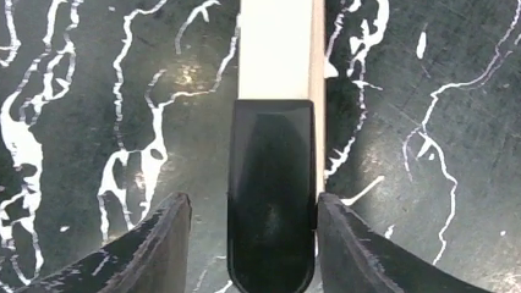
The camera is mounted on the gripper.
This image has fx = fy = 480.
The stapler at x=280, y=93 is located 1.4 inches from the end effector's fingertips.
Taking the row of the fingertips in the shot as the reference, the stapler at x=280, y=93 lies above it.
